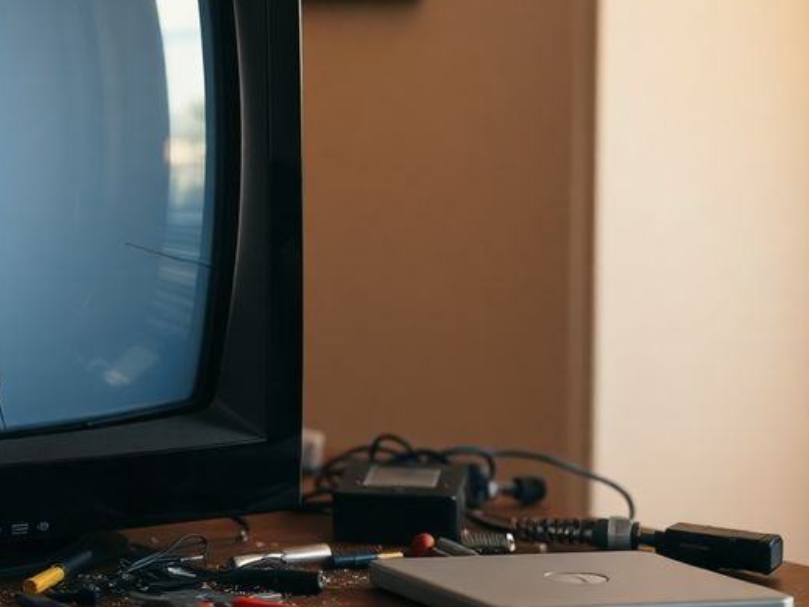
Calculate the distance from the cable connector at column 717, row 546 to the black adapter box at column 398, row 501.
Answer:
161 millimetres
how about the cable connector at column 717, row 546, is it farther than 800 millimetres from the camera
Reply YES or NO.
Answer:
YES
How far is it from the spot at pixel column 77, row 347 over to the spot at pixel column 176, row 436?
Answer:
68 millimetres
